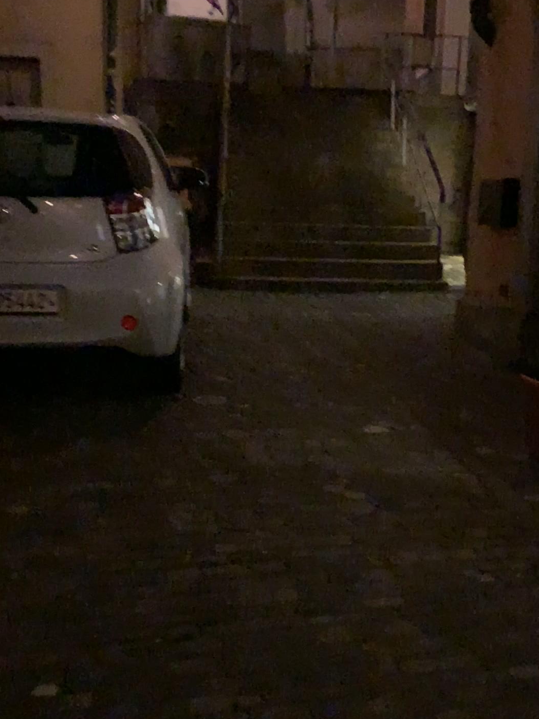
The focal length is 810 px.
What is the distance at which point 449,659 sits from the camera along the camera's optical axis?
2.09 metres

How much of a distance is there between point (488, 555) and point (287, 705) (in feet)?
3.23

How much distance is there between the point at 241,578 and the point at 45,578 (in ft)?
1.94

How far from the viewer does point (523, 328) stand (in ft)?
15.9

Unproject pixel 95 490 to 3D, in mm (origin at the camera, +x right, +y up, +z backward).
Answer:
(-657, -494, -3104)

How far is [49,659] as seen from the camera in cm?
210

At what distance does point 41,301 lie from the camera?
153 inches

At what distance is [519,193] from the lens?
4.89 meters

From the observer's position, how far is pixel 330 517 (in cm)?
290

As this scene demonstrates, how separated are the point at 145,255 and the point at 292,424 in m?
1.08

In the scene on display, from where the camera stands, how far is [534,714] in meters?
1.90

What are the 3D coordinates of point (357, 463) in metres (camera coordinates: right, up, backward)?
(0.37, -0.43, -3.37)

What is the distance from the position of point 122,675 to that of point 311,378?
2626 millimetres

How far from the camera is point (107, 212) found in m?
3.92

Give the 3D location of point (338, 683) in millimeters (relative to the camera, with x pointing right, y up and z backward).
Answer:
(170, -799, -2006)

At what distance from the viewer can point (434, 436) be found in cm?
368
